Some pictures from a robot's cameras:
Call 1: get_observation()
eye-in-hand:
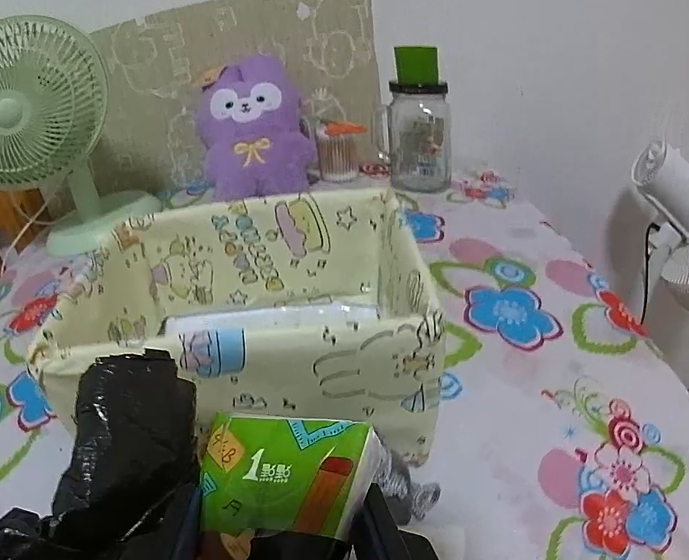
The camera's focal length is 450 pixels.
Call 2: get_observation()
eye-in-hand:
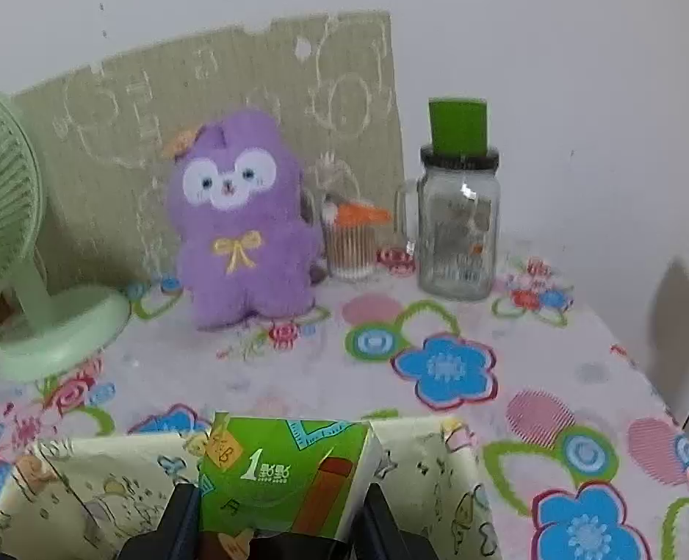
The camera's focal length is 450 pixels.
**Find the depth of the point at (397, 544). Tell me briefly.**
It's 8.3 centimeters away.

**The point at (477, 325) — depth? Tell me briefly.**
About 39.0 centimeters.

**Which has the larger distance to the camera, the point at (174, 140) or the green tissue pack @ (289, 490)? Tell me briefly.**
My answer is the point at (174, 140).

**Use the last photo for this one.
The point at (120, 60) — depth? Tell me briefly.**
I'd say 41.8 centimeters.

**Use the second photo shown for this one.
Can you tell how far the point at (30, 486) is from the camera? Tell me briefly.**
Estimated at 14.7 centimeters.

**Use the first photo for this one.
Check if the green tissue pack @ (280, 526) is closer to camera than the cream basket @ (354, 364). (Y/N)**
Y

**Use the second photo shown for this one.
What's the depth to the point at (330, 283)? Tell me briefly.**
The point at (330, 283) sits about 47.4 centimeters away.

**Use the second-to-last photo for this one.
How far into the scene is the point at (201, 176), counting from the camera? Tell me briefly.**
Roughly 66.9 centimeters.

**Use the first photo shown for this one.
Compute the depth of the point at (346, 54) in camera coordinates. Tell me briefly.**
Estimated at 59.9 centimeters.

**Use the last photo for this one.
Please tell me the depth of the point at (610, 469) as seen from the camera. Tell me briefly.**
That's 24.2 centimeters.

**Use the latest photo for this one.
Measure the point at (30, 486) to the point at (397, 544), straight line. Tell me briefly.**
approx 16.5 centimeters

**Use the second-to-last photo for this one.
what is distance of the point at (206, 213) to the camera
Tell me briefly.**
Somewhere near 29.9 centimeters.

